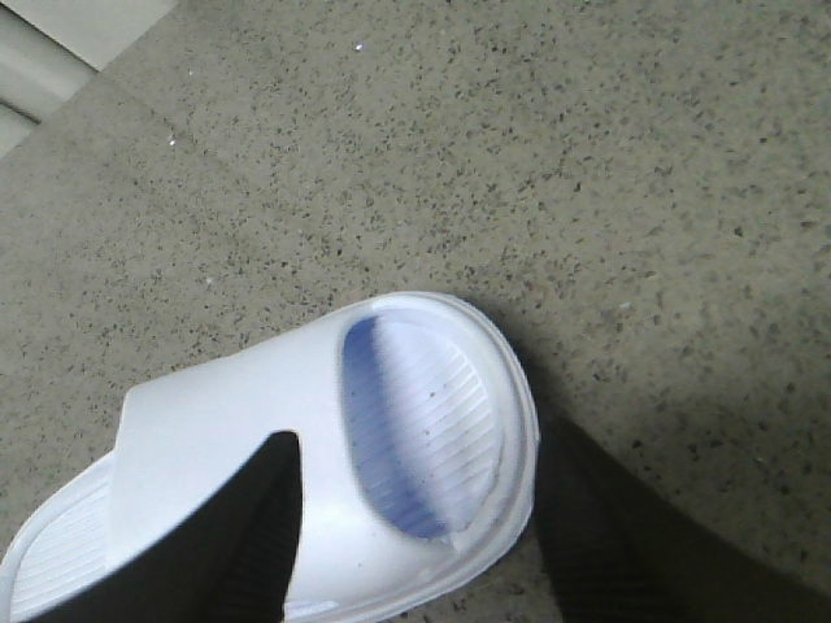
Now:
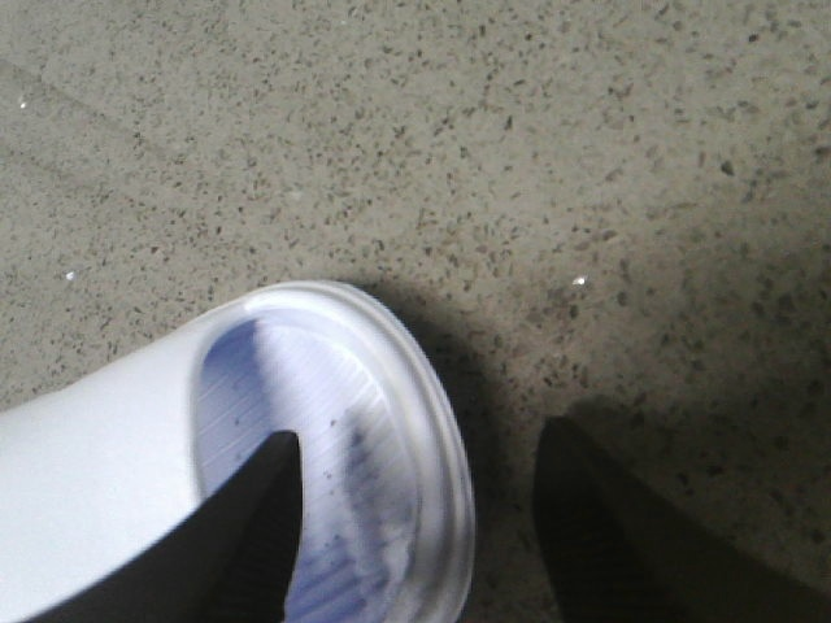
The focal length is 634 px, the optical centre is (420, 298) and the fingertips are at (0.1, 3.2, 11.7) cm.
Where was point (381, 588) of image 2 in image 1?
[465, 508]
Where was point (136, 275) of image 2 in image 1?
[268, 283]
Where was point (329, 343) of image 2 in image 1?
[435, 335]
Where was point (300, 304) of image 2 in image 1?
[416, 305]
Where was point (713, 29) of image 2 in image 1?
[735, 131]
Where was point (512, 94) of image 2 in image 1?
[581, 166]
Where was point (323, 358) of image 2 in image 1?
[429, 346]
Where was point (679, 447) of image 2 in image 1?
[691, 426]
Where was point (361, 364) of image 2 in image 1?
[460, 350]
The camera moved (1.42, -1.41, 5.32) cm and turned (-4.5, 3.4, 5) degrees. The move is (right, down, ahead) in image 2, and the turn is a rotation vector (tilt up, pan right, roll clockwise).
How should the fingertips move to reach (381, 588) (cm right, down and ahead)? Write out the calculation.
Match in image 1: (465, 508)
Lens distortion: small
Without the rotation = (465, 508) rotated by (4.5, -3.4, -5) degrees = (442, 451)
Shift in y = 451 - 588 = -137 px
Pixels from centre = 451 - 298 = 153 px
Depth = (focal length * move down - pixels from centre * move ahead) / shift = (634 * (-1.41) - 153 * 5.32) / (-137) = (-893.94 - 813.96) / (-137) = -1707.9 / (-137) = 12.5 cm
Right of the camera = (x - centre x) * depth / focal length = (381 - 420) * 12.5 / 634 = -0.8 cm
Down from the camera = (y - centre y) * depth / focal length = (588 - 298) * 12.5 / 634 = 5.7 cm
From the fingertips = (right, down, depth) - fingertips = (-0.8, 5.7, 12.5) - (0.1, 3.2, 11.7) = (-0.9, 2.5, 0.8) cm
Between the fingers? no
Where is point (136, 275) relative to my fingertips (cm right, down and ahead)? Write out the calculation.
Match in image 1: (268, 283)
Lens distortion: small
Without the rotation = (268, 283) rotated by (4.5, -3.4, -5) degrees = (224, 248)
Shift in x = 224 - 136 = 88 px
Pixels from centre = 224 - 420 = -196 px
Depth = (focal length * move right - pixels from centre * move ahead) / shift = (634 * 1.42 - (-196) * 5.32) / 88 = (900.28 - (-1042.72)) / 88 = 1943 / 88 = 22.1 cm
Right of the camera ~ -9.7 cm
Down from the camera ~ -0.8 cm
From the fingertips = (right, down, depth) - fingertips = (-9.7, -0.8, 22.1) - (0.1, 3.2, 11.7) = (-9.8, -4.0, 10.4) cm
Between the fingers? no
